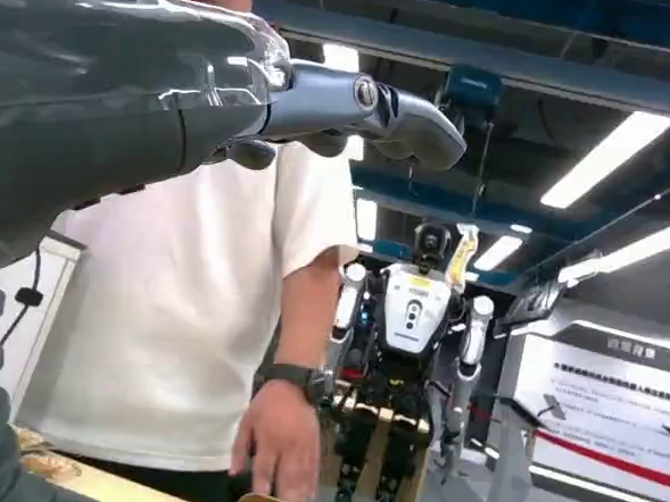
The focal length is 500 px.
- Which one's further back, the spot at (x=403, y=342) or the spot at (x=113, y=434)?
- The spot at (x=403, y=342)
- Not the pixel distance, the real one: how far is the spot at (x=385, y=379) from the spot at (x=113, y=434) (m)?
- 1.64 m
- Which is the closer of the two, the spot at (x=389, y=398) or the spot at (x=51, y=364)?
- The spot at (x=51, y=364)
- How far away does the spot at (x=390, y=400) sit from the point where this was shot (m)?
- 2.20 m
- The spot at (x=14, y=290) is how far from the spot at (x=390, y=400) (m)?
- 1.86 m
